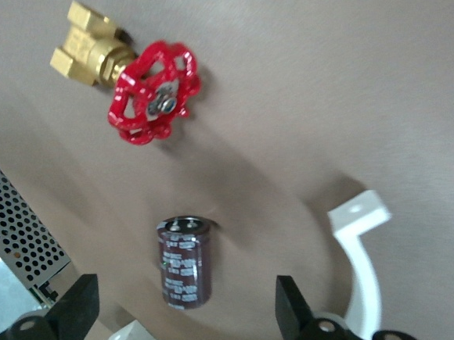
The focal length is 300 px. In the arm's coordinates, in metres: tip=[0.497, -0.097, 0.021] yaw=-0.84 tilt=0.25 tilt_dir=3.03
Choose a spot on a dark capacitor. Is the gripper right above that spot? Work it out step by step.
Dark capacitor: at (185, 260)
Spot straight below the gripper: (188, 289)
Error right in the picture ≈ -0.001 m
Error up in the picture ≈ 0.017 m
Picture right, in the arm's axes = (cos(yaw), sin(yaw)) = (cos(-0.84), sin(-0.84)) = (0.667, -0.745)
Picture up, in the arm's axes = (-sin(yaw), cos(yaw)) = (0.745, 0.667)
Move = error right × picture right + error up × picture up = -0.001 × (0.667, -0.745) + 0.017 × (0.745, 0.667) = (0.012, 0.012) m
Target = tip + move = (0.497, -0.097) + (0.012, 0.012) = (0.509, -0.085) m
Distance to move = √(0.012² + 0.012²) = 0.017 m
Lined up (within 0.02 m)? 0.017 < 0.02, so yes
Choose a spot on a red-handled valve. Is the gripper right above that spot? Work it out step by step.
Red-handled valve: at (152, 93)
Spot straight below the gripper: (188, 289)
Error right in the picture ≈ -0.007 m
Error up in the picture ≈ 0.104 m
Picture right, in the arm's axes = (cos(yaw), sin(yaw)) = (cos(-0.84), sin(-0.84)) = (0.667, -0.745)
Picture up, in the arm's axes = (-sin(yaw), cos(yaw)) = (0.745, 0.667)
Move = error right × picture right + error up × picture up = -0.007 × (0.667, -0.745) + 0.104 × (0.745, 0.667) = (0.073, 0.075) m
Target = tip + move = (0.497, -0.097) + (0.073, 0.075) = (0.570, -0.022) m
Distance to move = √(0.073² + 0.075²) = 0.105 m
Lined up (within 0.02 m)? 0.105 ≥ 0.02, so no
